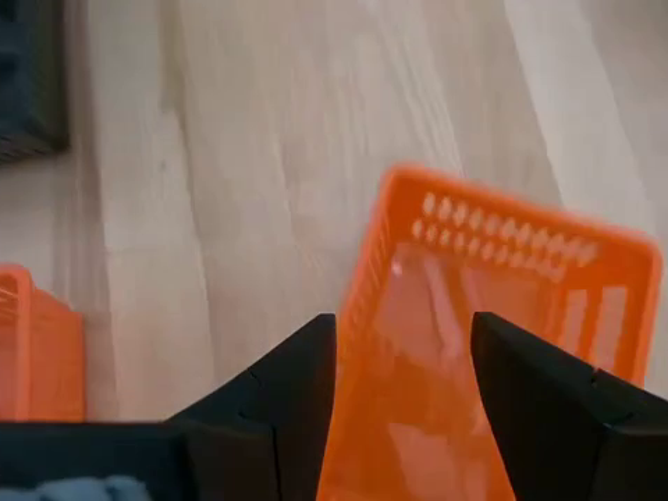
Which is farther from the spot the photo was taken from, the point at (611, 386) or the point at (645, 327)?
The point at (645, 327).
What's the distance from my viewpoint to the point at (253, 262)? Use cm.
Roughly 22.6 cm.
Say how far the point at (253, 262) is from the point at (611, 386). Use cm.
Roughly 18.0 cm.
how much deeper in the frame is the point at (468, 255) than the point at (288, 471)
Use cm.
Roughly 15.7 cm.
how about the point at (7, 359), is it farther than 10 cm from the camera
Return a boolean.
True
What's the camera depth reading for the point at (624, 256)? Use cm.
Roughly 17.2 cm.
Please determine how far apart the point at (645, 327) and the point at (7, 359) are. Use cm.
Roughly 27.5 cm.
